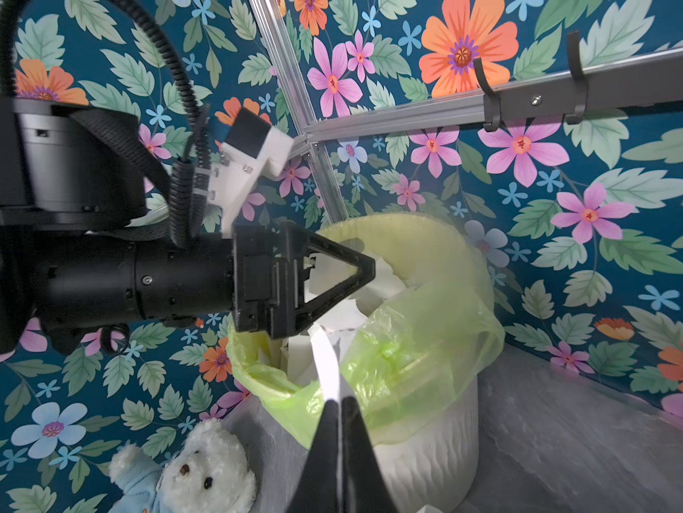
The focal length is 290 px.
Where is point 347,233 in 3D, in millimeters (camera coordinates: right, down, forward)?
(10, -32, 417)

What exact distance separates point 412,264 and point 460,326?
0.20 m

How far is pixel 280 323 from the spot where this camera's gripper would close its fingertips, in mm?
76

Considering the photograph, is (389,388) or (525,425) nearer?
(389,388)

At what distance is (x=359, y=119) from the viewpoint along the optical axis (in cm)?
48.2

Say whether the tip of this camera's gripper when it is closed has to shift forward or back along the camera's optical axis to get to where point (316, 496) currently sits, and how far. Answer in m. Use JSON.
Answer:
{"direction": "back", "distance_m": 0.036}

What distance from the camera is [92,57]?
0.40 m

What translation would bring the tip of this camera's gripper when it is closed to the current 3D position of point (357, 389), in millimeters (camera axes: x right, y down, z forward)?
(13, 32, 93)

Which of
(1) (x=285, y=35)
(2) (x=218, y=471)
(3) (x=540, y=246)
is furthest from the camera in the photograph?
(1) (x=285, y=35)

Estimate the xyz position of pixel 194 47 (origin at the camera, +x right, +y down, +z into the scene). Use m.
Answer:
(-0.250, -0.333, 0.473)

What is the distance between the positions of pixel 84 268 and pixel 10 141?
6.3 centimetres

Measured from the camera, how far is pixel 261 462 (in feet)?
1.64

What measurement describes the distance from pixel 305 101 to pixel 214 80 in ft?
0.57

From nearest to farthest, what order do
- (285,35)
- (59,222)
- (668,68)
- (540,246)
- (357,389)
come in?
1. (59,222)
2. (357,389)
3. (668,68)
4. (540,246)
5. (285,35)

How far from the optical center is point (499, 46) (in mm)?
315

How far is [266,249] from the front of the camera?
0.17m

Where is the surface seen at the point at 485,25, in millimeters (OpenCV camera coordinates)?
(157, -237, 313)

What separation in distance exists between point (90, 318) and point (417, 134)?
0.43m

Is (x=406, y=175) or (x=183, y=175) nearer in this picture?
(x=183, y=175)

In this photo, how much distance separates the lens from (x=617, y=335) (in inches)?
15.52

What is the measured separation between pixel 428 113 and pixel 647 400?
47.4 cm

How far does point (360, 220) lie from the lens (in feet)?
1.33

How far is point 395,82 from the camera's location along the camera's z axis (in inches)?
16.76

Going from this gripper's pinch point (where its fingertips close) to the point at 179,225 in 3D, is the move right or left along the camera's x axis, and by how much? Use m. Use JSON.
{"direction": "left", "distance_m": 0.087}

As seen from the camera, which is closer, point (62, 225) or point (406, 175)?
point (62, 225)

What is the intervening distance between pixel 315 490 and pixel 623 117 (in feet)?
1.26

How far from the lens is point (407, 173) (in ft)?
1.63
